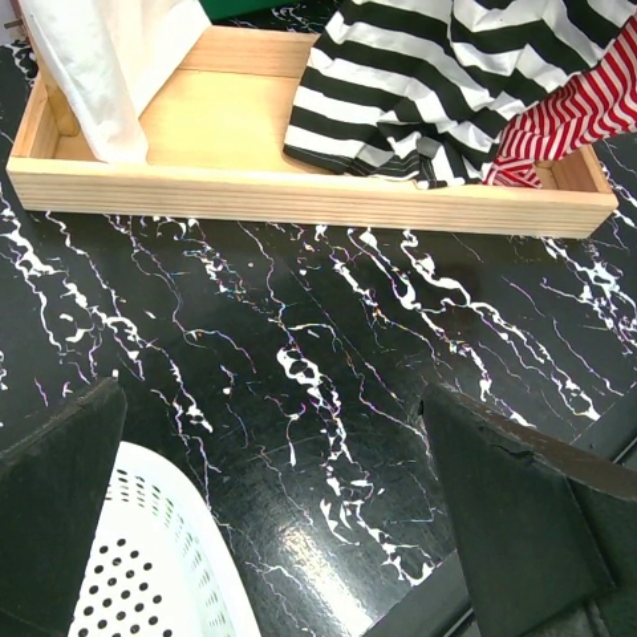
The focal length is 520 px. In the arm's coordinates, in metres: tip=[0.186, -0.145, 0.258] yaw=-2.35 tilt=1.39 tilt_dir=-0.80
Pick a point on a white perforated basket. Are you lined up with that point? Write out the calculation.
White perforated basket: at (161, 571)
Where the gripper would land if lowered vertically: (241, 527)
Offset right in the image: about -0.053 m
Offset up in the image: about -0.029 m
Image right, in the arm's axes = (cos(yaw), sin(yaw)) = (cos(-2.35), sin(-2.35)) = (-0.703, -0.711)
Image up, in the arm's axes = (-sin(yaw), cos(yaw)) = (0.711, -0.703)
Move = offset right * image right + offset up * image up = -0.053 * (-0.703, -0.711) + (-0.029) * (0.711, -0.703) = (0.017, 0.058) m
Target = tip + move = (0.186, -0.145) + (0.017, 0.058) = (0.203, -0.087) m
Length of the move = sqrt(0.017^2 + 0.058^2) = 0.060 m
Lined up (within 0.02 m)? 0.060 >= 0.02, so no
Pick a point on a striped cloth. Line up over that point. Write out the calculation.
Striped cloth: at (410, 89)
Where the gripper would land if lowered vertically: (241, 527)
Offset right in the image: about 0.141 m
Offset up in the image: about 0.384 m
Image right, in the arm's axes = (cos(yaw), sin(yaw)) = (cos(-2.35), sin(-2.35)) = (-0.703, -0.711)
Image up, in the arm's axes = (-sin(yaw), cos(yaw)) = (0.711, -0.703)
Move = offset right * image right + offset up * image up = 0.141 * (-0.703, -0.711) + 0.384 * (0.711, -0.703) = (0.174, -0.370) m
Target = tip + move = (0.186, -0.145) + (0.174, -0.370) = (0.360, -0.515) m
Length of the move = sqrt(0.174^2 + (-0.370)^2) = 0.409 m
Lined up before moving (within 0.02 m)? 0.409 >= 0.02, so no
